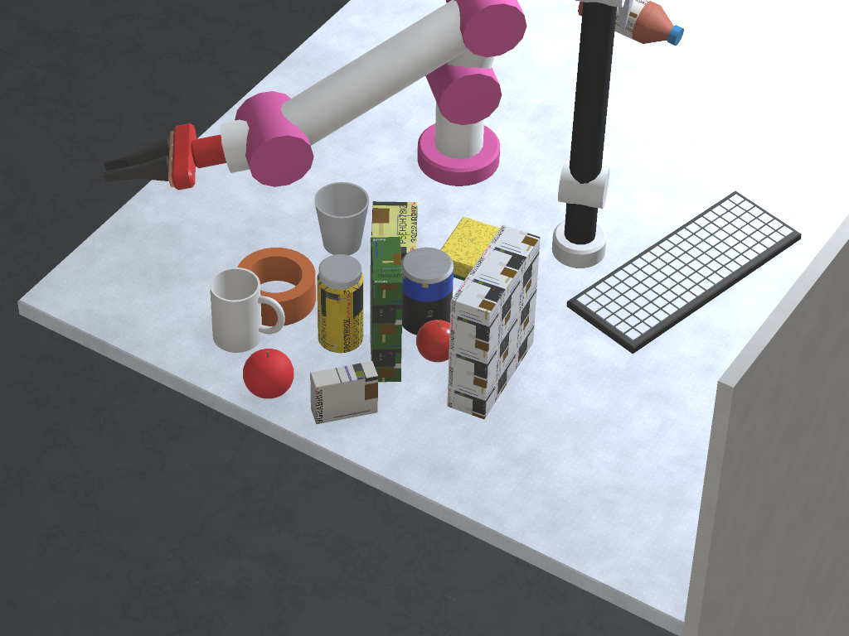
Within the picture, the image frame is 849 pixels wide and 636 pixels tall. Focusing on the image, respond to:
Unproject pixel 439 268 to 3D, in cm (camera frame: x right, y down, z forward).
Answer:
(2.1, -6.8, 351.7)

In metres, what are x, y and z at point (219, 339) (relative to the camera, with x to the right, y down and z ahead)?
(-0.286, 0.031, 3.543)

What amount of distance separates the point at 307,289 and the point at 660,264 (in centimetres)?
51.5

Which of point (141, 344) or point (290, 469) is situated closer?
point (141, 344)

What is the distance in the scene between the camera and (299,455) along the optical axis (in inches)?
174.94

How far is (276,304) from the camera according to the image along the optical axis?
3.503 metres

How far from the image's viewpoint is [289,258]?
361.7 cm

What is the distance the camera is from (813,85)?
3999mm

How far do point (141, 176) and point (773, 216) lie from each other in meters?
0.928

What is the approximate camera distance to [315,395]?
11.196ft

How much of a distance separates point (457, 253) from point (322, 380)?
13.93 inches

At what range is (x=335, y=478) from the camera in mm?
4407

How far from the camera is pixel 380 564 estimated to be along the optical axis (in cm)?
426.8

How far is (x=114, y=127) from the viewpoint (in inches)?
199.84

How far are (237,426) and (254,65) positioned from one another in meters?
1.024

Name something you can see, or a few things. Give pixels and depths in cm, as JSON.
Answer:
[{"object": "cup", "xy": [342, 216], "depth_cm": 371.5}, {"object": "jar", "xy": [340, 303], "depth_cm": 347.6}]

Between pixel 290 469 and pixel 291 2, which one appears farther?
pixel 291 2

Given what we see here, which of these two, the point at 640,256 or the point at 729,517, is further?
the point at 640,256
